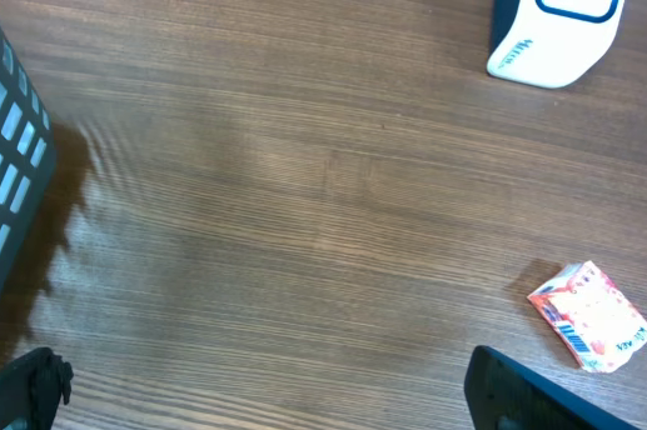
From the end effector fingertips to the orange-and-white packet near (598, 324) it is 337 millimetres.
